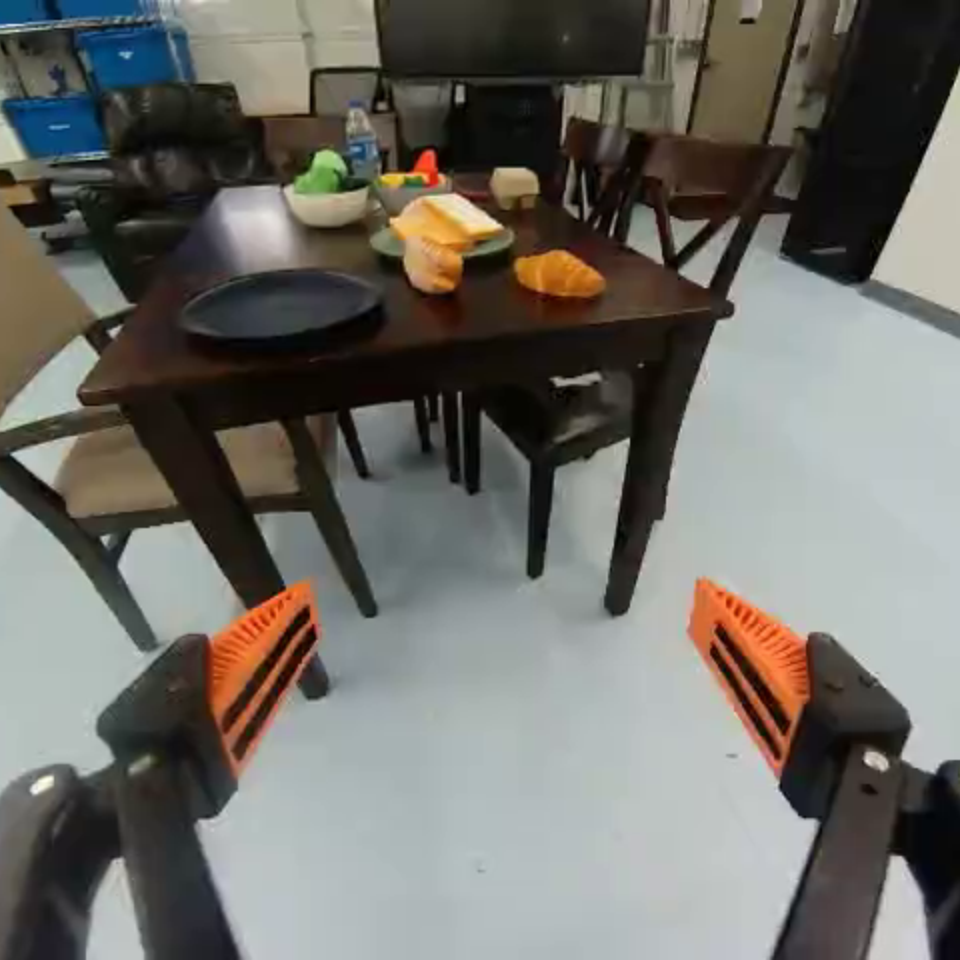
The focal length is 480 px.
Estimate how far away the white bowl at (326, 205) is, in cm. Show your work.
True span ≈ 14.4 cm
Edge pixels: (288, 205), (366, 207)
Span in pixels = √((366 - 288)² + (207 - 205)²) = 78 px
Distance from the camera = focal length × true span / span in pixels = 480 × 14.4 / 78 = 88.6 cm
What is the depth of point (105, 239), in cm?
227.7
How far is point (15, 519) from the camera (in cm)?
137.6
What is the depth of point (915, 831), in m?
0.102
